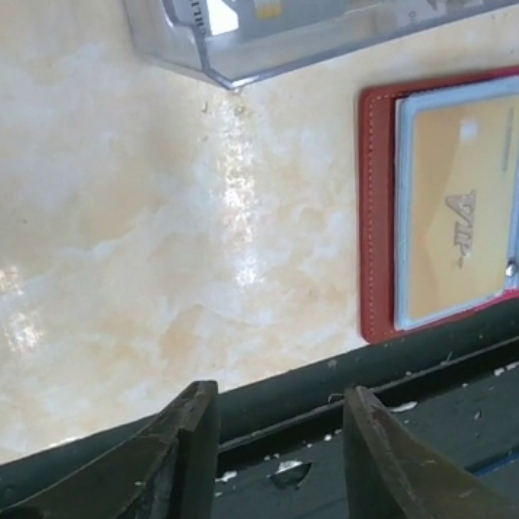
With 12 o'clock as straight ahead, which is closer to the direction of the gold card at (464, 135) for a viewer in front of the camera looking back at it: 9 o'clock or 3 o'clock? 9 o'clock
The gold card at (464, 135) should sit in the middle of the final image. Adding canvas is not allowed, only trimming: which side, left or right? left
